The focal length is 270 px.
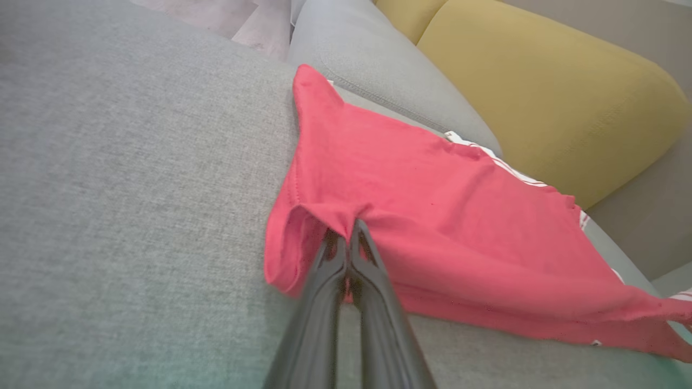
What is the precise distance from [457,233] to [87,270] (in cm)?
20.5

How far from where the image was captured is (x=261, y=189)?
0.142 metres

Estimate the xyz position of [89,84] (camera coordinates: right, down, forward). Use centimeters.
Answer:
(-14.0, -6.8, 13.5)

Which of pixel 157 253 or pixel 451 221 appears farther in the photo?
pixel 451 221

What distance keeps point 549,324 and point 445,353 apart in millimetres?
91

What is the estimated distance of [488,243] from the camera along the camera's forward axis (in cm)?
20.6

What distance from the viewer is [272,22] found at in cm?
161.5

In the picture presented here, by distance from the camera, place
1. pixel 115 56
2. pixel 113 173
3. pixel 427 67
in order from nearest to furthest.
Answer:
pixel 113 173 < pixel 115 56 < pixel 427 67

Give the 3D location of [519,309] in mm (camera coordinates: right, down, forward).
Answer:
(98, 58, 147)

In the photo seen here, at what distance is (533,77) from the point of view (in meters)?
0.734

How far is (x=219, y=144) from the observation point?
0.150 m

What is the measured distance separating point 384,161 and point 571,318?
0.167 metres

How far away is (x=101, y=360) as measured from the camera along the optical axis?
75mm

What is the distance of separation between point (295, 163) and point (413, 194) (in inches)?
3.86

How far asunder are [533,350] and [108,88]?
294 mm

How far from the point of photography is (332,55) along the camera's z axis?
0.535 meters

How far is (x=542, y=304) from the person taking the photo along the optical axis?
0.148 meters

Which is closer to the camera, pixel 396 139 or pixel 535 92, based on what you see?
pixel 396 139

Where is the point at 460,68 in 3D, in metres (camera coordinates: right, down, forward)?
(0.447, -0.553, 1.032)

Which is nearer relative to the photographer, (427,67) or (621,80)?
(621,80)

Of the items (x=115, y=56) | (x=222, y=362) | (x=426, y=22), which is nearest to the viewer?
(x=222, y=362)

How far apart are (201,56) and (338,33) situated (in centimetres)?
52.9

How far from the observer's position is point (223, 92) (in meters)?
0.186
